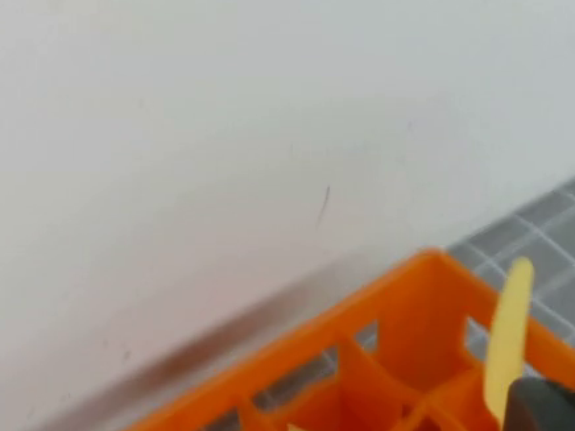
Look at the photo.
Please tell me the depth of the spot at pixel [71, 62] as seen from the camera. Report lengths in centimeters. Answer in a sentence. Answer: From the lens, the spot at pixel [71, 62] is about 34 centimeters away.
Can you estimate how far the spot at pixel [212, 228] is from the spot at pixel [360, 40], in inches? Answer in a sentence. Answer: The real-world distance between the spot at pixel [360, 40] and the spot at pixel [212, 228] is approximately 5 inches.
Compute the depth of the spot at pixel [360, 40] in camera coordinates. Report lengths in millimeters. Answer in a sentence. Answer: From the viewpoint of this photo, the spot at pixel [360, 40] is 436 millimeters away.
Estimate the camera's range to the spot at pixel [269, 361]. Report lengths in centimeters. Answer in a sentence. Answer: The range from the camera to the spot at pixel [269, 361] is 40 centimeters.
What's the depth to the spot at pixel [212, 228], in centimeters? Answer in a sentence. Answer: Seen from the camera, the spot at pixel [212, 228] lies at a depth of 46 centimeters.
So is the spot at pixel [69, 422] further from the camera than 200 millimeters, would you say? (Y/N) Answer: Y
